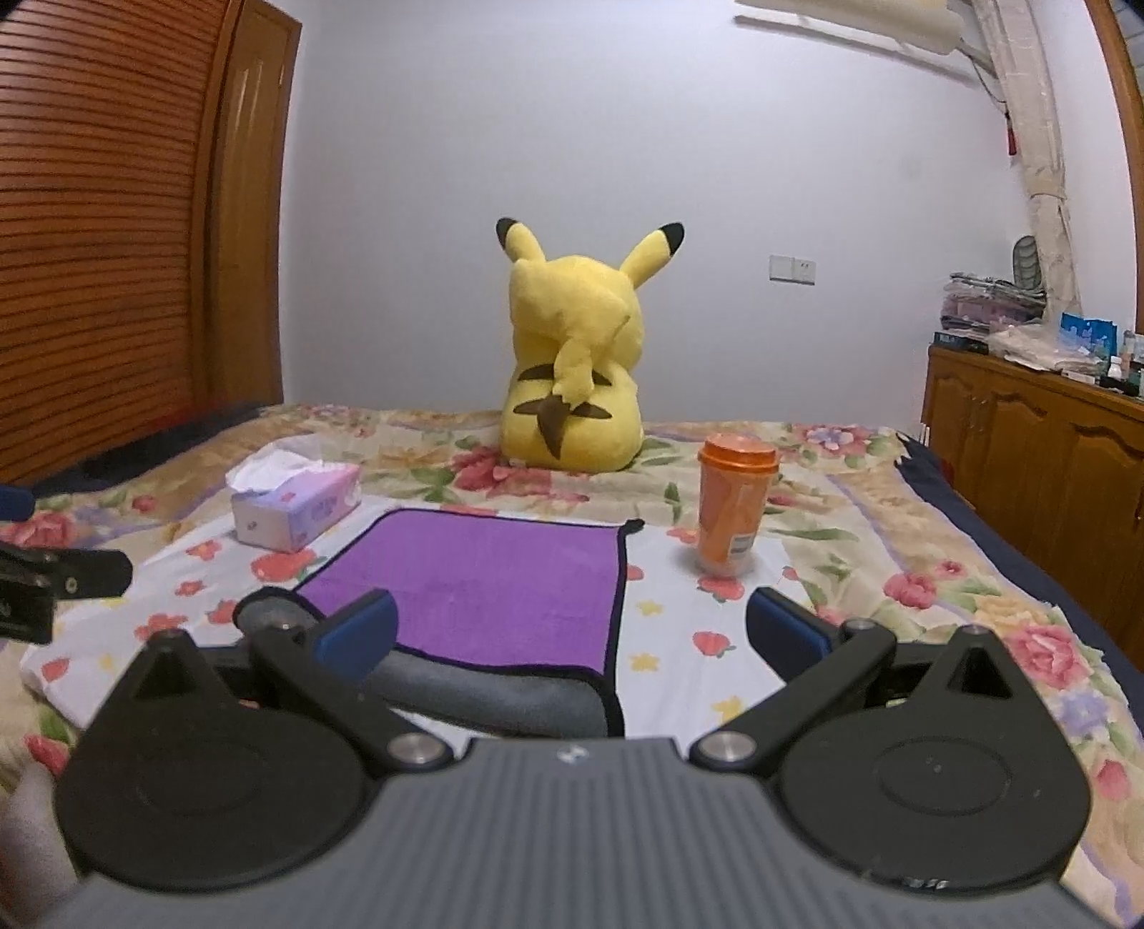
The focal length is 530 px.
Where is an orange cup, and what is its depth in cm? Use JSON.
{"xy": [736, 466], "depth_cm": 47.7}
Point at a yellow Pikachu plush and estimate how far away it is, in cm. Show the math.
Location: (570, 414)
Opposite edges: (581, 471), (589, 258)
Size in the image = sqrt((589 - 581)^2 + (471 - 258)^2) = 213 px
True size ≈ 35.3 cm
Distance = focal length * true size / size in the image = 530 * 35.3 / 213 = 87.8 cm
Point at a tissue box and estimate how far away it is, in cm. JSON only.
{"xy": [284, 517], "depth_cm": 49.0}
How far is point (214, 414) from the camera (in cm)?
90.3
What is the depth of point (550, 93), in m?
1.524
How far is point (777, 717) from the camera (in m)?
0.062
